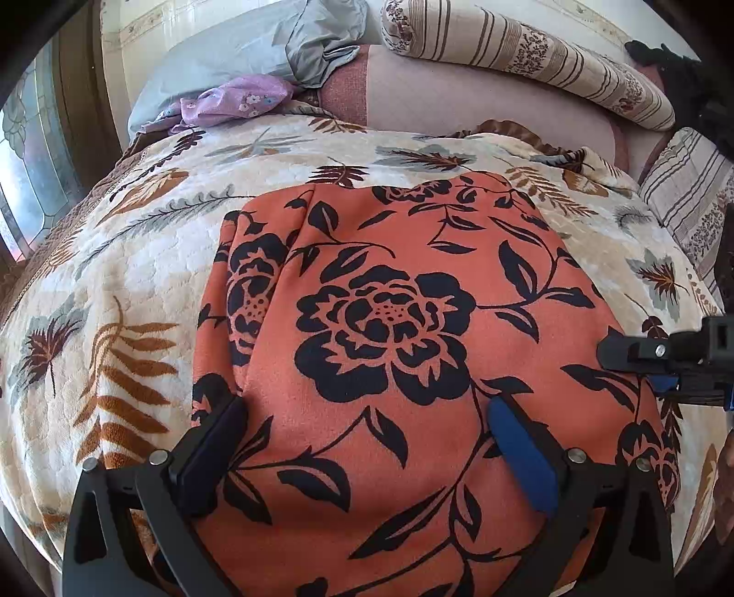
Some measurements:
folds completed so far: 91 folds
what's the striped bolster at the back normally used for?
resting your head or back on
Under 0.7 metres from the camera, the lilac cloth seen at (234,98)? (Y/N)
Y.
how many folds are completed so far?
91 folds
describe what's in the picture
A gripper's dark jaws are at an orange-red fabric item with black flowers on a leaf-patterned bedspread, with pillows and cushions behind it.
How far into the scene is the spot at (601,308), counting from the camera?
0.119 metres.
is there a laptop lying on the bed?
no
